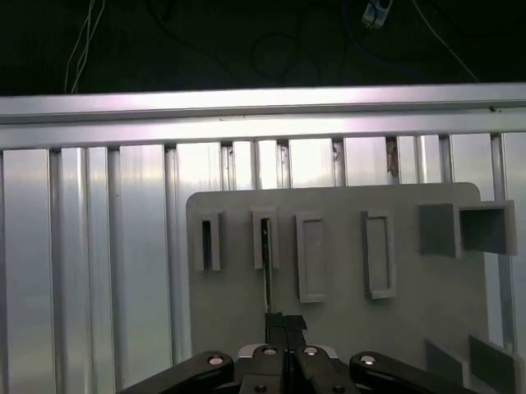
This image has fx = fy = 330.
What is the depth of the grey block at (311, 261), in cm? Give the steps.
Real span ~ 5.8 cm
Endpoints: (310, 212), (313, 302)
Apparent span = sqrt((313 - 310)**2 + (302 - 212)**2) = 90 px
Depth = focal length * real span / apparent span = 330 * 5.8 / 90 = 21.3 cm
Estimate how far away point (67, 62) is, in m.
1.05
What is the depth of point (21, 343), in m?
0.22
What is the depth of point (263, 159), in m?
0.23
